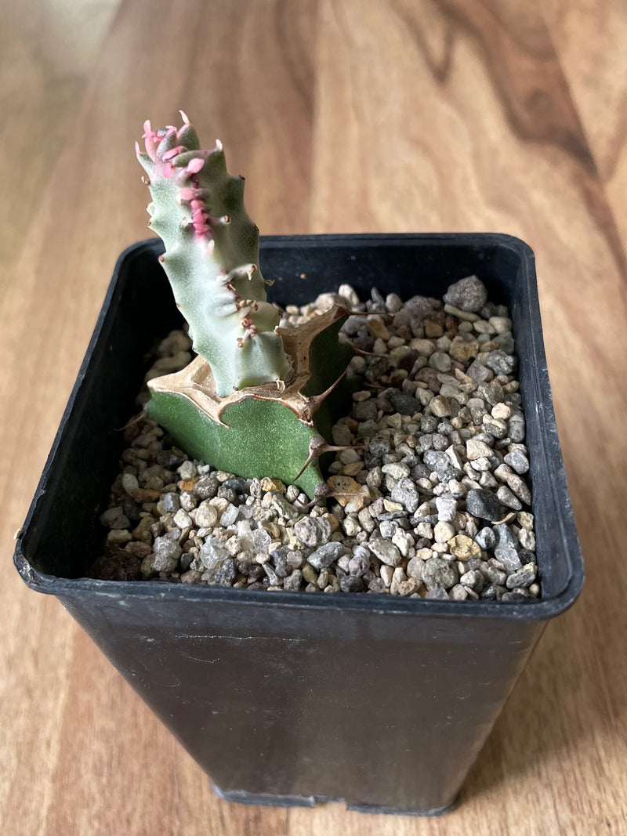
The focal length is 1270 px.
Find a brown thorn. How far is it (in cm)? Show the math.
Pixel: (321, 450)
Endpoints: (292, 479), (362, 444)
Span in the image = sqrt((362 - 292)**2 + (479 - 444)**2) = 78 px
Actual span ~ 1.2 cm
Depth = focal length * actual span / span in the image = 1270 * 1.2 / 78 = 19.5 cm
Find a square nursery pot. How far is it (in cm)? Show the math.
Pixel: (303, 648)
Endpoints: (262, 242), (358, 807)
Span in the image = sqrt((358 - 262)**2 + (807 - 242)**2) = 573 px
Actual span ~ 9.4 cm
Depth = focal length * actual span / span in the image = 1270 * 9.4 / 573 = 20.8 cm
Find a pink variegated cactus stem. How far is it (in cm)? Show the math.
Pixel: (213, 257)
Endpoints: (168, 126), (255, 385)
Span in the image = sqrt((255 - 168)**2 + (385 - 126)**2) = 273 px
Actual span ~ 4.0 cm
Depth = focal length * actual span / span in the image = 1270 * 4.0 / 273 = 18.6 cm
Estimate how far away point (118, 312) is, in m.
0.23
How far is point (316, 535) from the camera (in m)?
0.21
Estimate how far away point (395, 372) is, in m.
0.23
